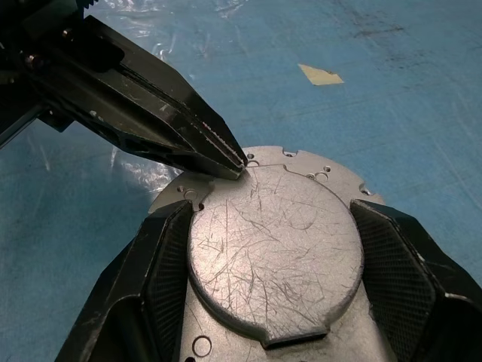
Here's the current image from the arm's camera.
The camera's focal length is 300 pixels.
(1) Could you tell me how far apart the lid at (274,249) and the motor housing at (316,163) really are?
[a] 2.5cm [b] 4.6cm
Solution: b
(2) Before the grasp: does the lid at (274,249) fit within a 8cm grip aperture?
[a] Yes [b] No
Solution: a
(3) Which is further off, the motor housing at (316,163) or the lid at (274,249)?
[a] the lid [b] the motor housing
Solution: b
